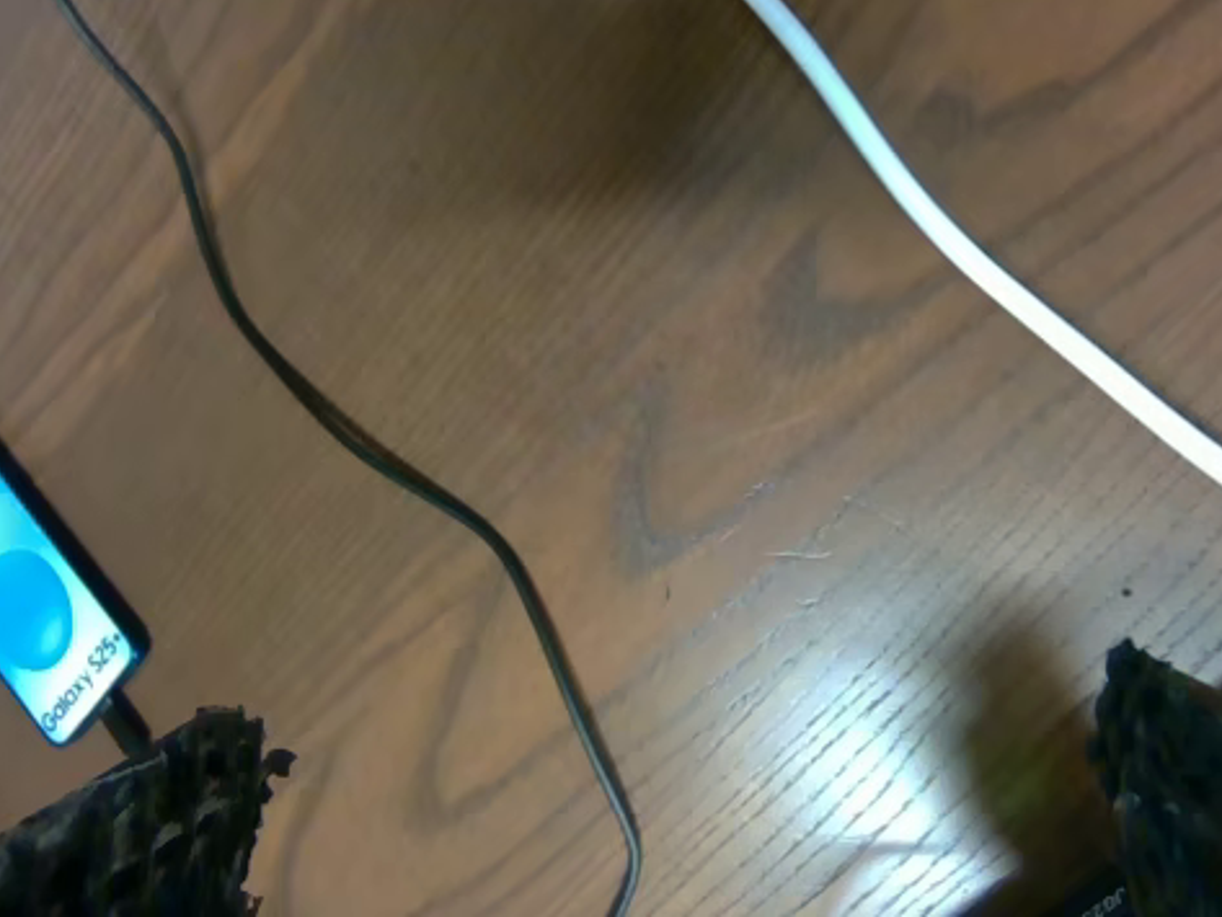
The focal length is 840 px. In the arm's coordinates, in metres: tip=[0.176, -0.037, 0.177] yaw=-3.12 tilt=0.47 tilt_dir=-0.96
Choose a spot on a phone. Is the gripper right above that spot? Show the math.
Phone: pixel (40, 608)
Where the gripper would land: (804, 532)
Offset right in the image ≈ -0.328 m
Offset up in the image ≈ -0.046 m
Image right, in the arm's axes = (cos(yaw), sin(yaw)) = (cos(-3.12), sin(-3.12)) = (-1.000, -0.022)
Image up, in the arm's axes = (-sin(yaw), cos(yaw)) = (0.022, -1.000)
Move = offset right * image right + offset up * image up = -0.328 * (-1.000, -0.022) + (-0.046) * (0.022, -1.000) = (0.327, 0.053) m
Goal = tip + move = (0.176, -0.037) + (0.327, 0.053) = (0.503, 0.016) m
Length of the move = sqrt(0.327^2 + 0.053^2) = 0.331 m
Lined up (within 0.02 m)? 0.331 >= 0.02, so no
